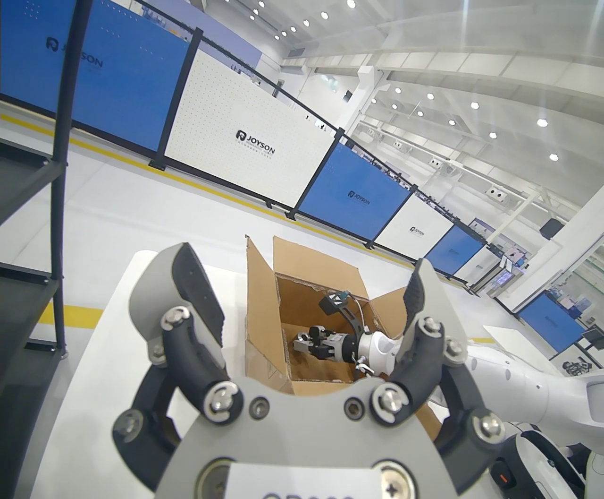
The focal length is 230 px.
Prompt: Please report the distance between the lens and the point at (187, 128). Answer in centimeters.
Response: 196.3 cm

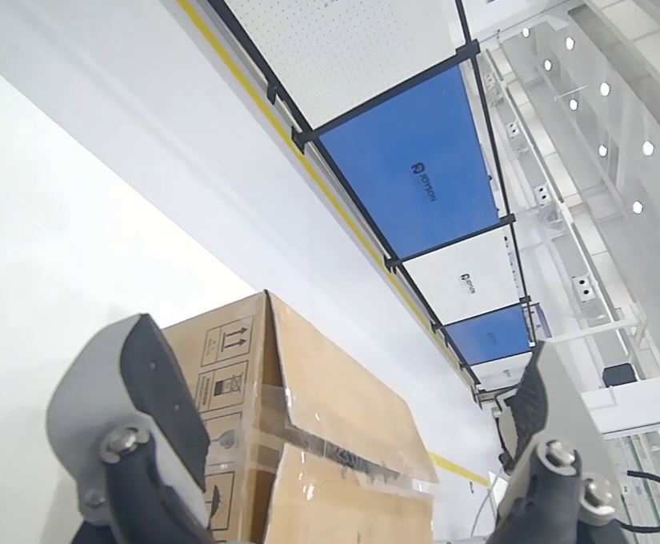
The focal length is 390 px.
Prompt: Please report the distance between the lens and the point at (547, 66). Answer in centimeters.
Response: 646.8 cm

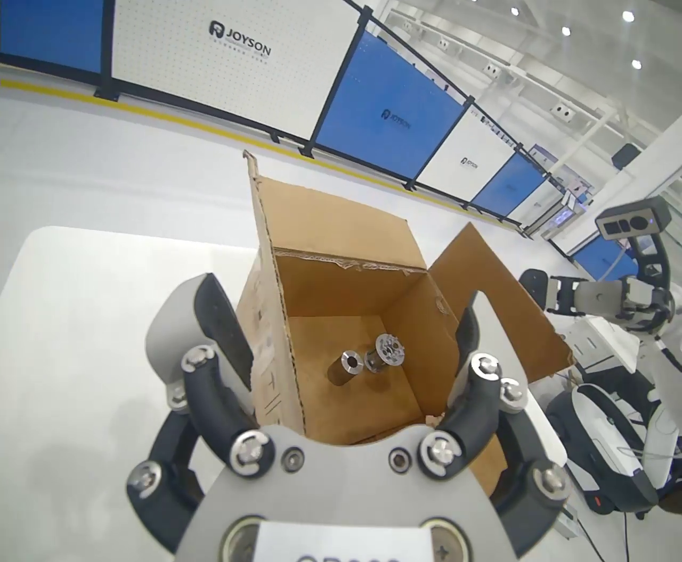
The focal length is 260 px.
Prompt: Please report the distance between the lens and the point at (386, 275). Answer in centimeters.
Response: 42.8 cm

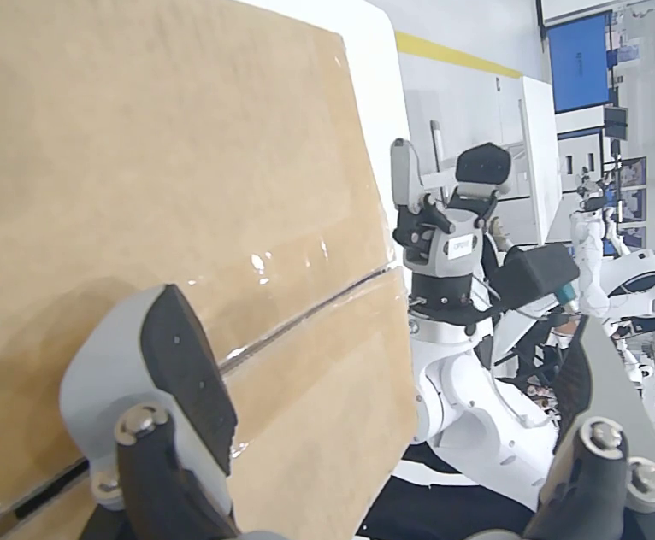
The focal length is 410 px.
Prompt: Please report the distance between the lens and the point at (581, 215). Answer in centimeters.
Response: 154.4 cm

